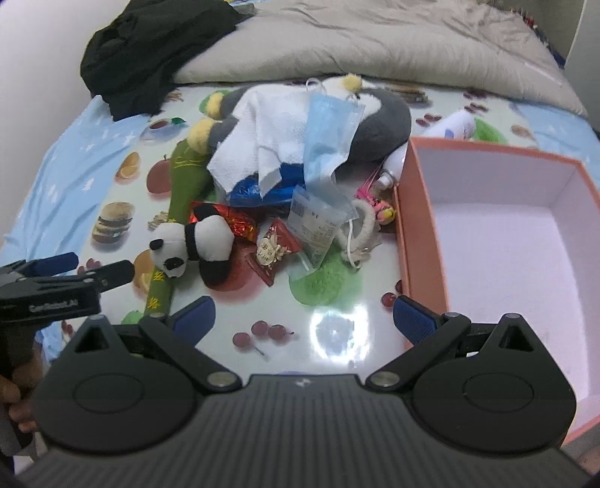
Measured in 3D, the distance from the blue bag at pixel (262, 192) to the small panda plush at pixel (195, 244) is ten centimetres.
The distance from the white bottle at pixel (446, 127) to the point at (377, 148) is fourteen centimetres.
The distance of the orange box at pixel (416, 210) from the grey duvet at pixel (375, 41) is about forty-five centimetres.
The camera sees the white towel at pixel (269, 138) at a depth of thirty-one centimetres.
